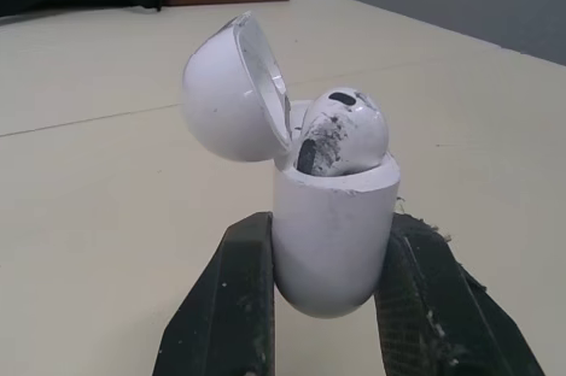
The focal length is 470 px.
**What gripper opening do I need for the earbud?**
1.4 cm.

